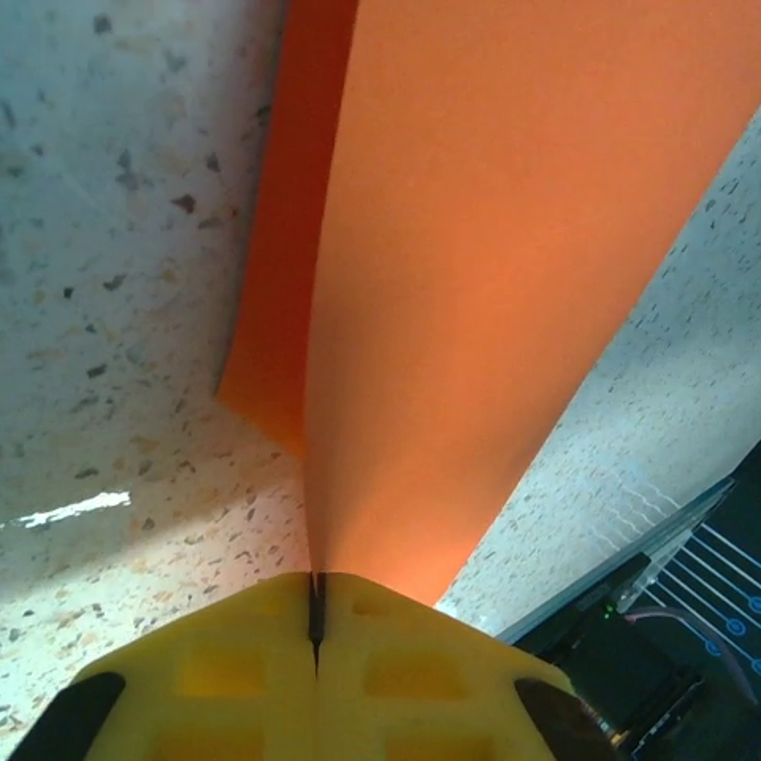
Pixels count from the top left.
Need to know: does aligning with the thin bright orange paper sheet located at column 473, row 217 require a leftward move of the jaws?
no
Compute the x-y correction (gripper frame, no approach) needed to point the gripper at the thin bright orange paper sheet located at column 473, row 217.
right by 2.2 cm, up by 5.3 cm
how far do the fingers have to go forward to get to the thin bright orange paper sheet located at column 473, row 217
2.2 cm
